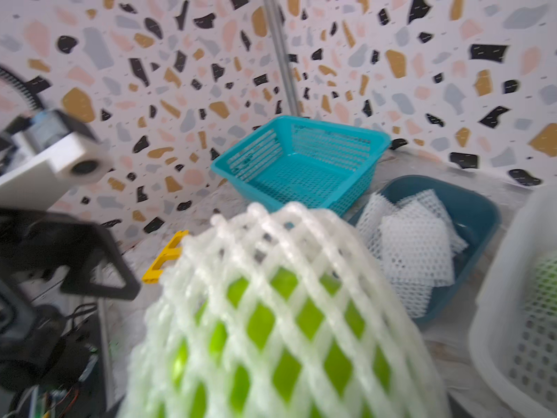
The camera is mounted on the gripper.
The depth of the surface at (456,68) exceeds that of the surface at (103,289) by 18.3 centimetres.
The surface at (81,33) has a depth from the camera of 49.3 centimetres.
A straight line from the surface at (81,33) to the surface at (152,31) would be 13.5 centimetres long.
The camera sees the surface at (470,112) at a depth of 43.1 centimetres.
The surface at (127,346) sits 42.6 centimetres from the camera.
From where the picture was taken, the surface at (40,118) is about 17.9 centimetres away.
